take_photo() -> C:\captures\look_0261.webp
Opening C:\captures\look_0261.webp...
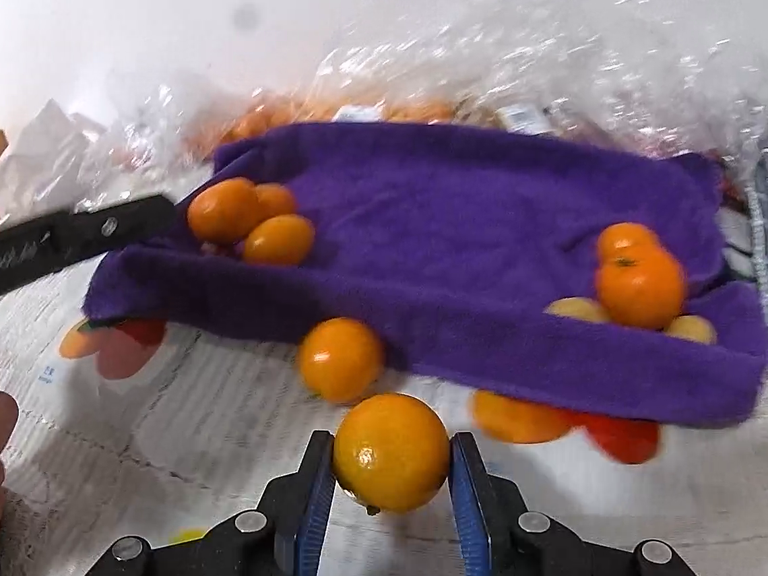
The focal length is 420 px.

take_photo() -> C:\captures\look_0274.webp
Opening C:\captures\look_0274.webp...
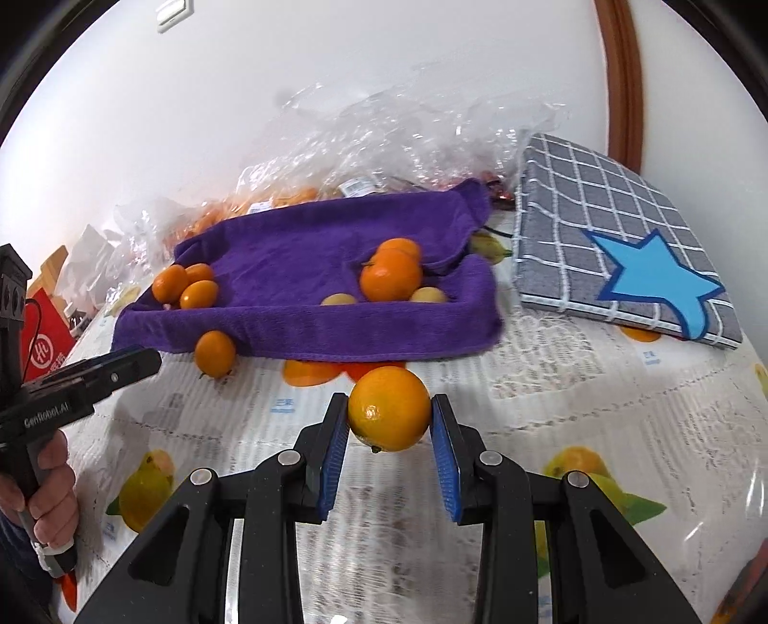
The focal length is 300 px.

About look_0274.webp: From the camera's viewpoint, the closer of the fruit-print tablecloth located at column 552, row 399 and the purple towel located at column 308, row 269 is the fruit-print tablecloth.
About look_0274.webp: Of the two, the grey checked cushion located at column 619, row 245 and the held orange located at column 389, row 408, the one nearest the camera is the held orange.
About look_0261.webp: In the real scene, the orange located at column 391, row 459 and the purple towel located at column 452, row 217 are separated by nineteen centimetres, point to point.
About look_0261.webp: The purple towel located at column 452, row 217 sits twenty-five centimetres from the camera.
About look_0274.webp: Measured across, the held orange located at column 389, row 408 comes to three centimetres.
